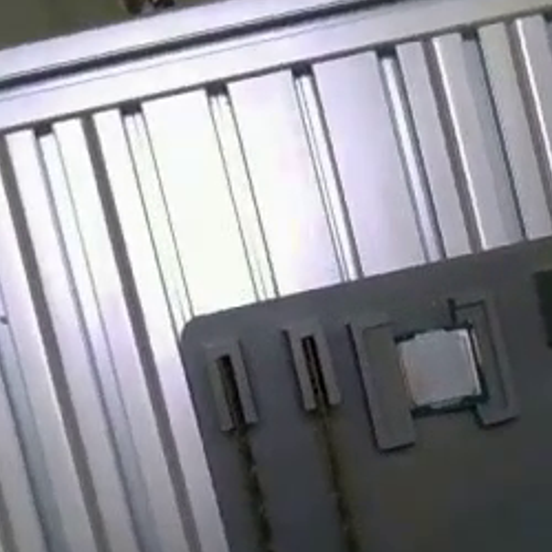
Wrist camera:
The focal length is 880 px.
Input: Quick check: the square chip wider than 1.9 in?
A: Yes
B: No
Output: B: No
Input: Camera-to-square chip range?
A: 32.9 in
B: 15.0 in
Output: B: 15.0 in
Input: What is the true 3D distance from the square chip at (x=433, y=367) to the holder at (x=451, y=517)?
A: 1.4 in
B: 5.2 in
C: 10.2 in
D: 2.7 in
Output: D: 2.7 in
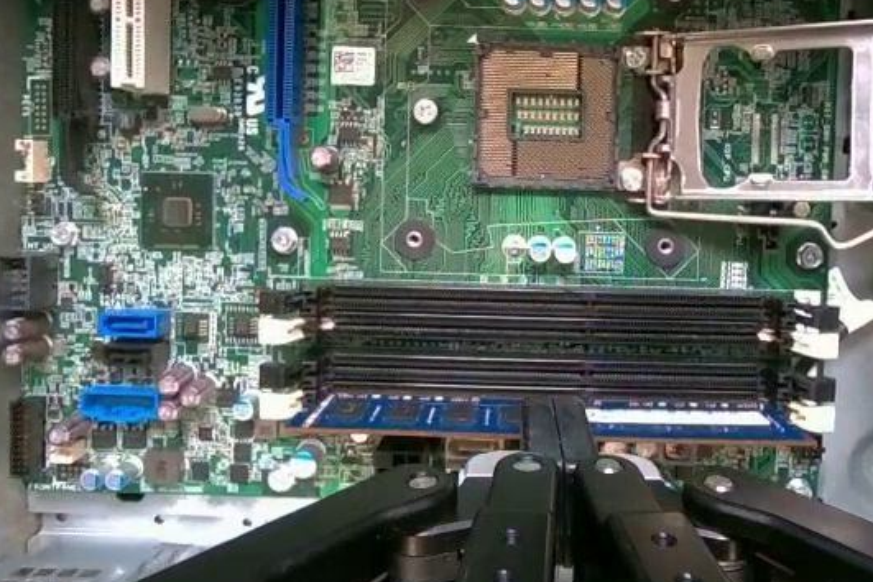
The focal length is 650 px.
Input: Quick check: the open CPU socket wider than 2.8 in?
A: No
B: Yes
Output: A: No
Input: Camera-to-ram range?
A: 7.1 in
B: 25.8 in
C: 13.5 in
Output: A: 7.1 in
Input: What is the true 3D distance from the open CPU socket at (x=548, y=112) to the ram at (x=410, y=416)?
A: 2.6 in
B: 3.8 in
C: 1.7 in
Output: B: 3.8 in
